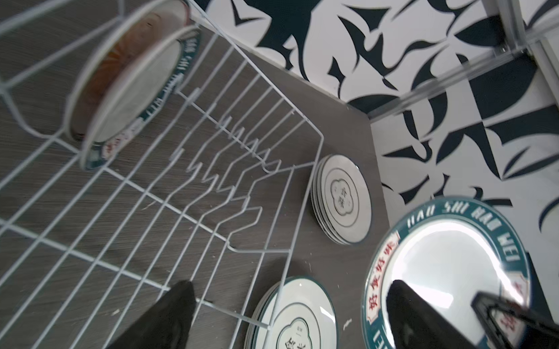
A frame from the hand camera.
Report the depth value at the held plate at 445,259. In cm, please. 21.9 cm
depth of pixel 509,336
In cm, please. 20.9 cm
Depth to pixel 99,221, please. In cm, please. 26.9 cm
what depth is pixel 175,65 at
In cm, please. 27.9 cm
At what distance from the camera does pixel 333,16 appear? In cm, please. 49.1 cm
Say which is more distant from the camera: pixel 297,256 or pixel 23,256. Pixel 297,256
